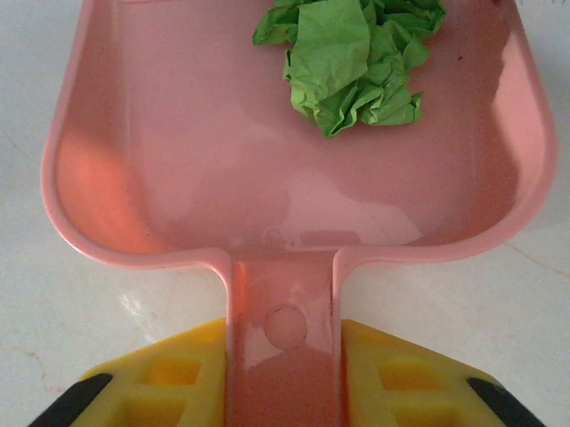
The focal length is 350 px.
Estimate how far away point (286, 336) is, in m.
0.08
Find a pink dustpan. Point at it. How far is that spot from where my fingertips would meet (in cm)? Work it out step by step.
Where the fingertips would meet: pixel (288, 338), depth ~ 9.4 cm
Pink dustpan: pixel (183, 162), depth ~ 12.3 cm
Ahead = object depth - fingertip depth = 12.3 - 9.4 = 2.9 cm
Right of the fingertips ~ -3.7 cm
Down from the fingertips ~ -5.2 cm
Straight-line distance = sqrt(ahead**2 + right**2 + down**2) = sqrt(2.9**2 + (-3.7)**2 + (-5.2)**2) = 7.0 cm
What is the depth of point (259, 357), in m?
0.08
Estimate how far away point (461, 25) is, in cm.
12.6
